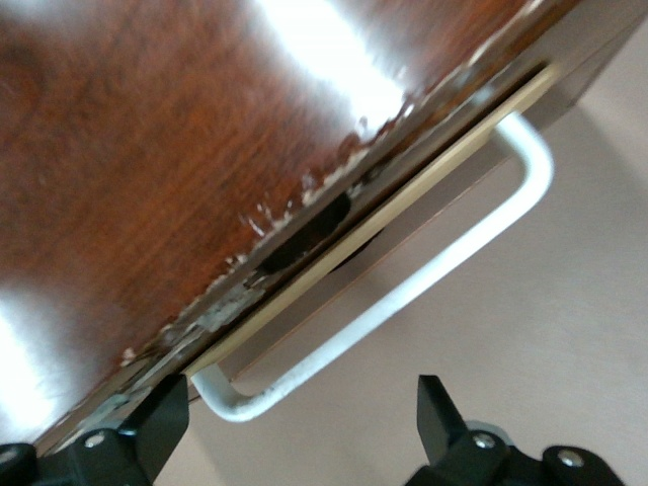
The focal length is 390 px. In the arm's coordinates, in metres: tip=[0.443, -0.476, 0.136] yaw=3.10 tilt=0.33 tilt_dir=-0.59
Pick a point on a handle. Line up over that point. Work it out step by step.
Handle: pixel (235, 407)
Where the gripper would land: (367, 341)
Offset right in the image ~ -0.023 m
Offset up in the image ~ -0.003 m
Image right, in the arm's axes = (cos(yaw), sin(yaw)) = (cos(3.10), sin(3.10)) = (-0.999, 0.042)
Image up, in the arm's axes = (-sin(yaw), cos(yaw)) = (-0.042, -0.999)
Move = offset right * image right + offset up * image up = -0.023 * (-0.999, 0.042) + (-0.003) * (-0.042, -0.999) = (0.023, 0.002) m
New position = tip + move = (0.443, -0.476) + (0.023, 0.002) = (0.466, -0.474) m
Length of the move = sqrt(0.023**2 + 0.002**2) = 0.023 m
Lined up to begin with (within 0.02 m)? 0.023 >= 0.02, so no
